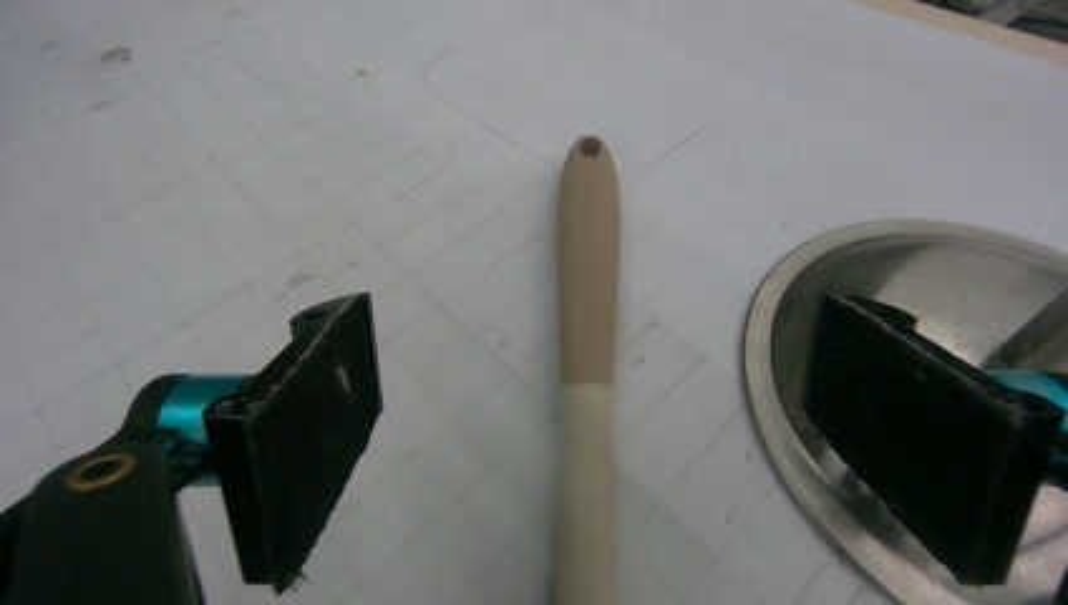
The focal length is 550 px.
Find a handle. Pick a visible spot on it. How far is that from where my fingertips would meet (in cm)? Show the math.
Where the fingertips would meet: at (577, 333), depth ≈ 11.2 cm
Handle: at (588, 291), depth ≈ 17.7 cm
Ahead = object depth − fingertip depth = 17.7 − 11.2 = 6.5 cm
Right of the fingertips ≈ 0.9 cm
Down from the fingertips ≈ -1.0 cm
Total distance = √(ahead² + right² + down²) = √(6.5² + 0.9² + (-1.0)²) = 6.6 cm
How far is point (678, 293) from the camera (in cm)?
19.4
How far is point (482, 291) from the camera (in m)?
0.198
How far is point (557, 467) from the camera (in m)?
0.157
